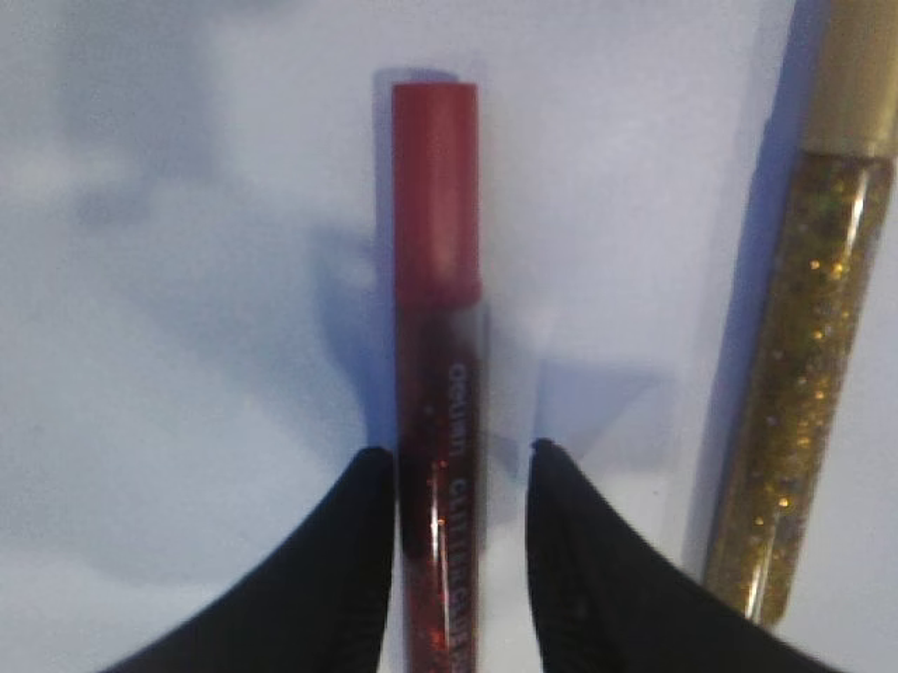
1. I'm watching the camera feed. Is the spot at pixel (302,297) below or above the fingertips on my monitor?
In the shot, the spot at pixel (302,297) is above the fingertips.
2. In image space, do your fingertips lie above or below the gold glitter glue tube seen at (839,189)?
The fingertips appear below the gold glitter glue tube seen at (839,189) in the camera image.
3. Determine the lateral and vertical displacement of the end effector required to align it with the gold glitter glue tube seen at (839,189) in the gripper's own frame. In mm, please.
Roughly 56 mm right and 53 mm up.
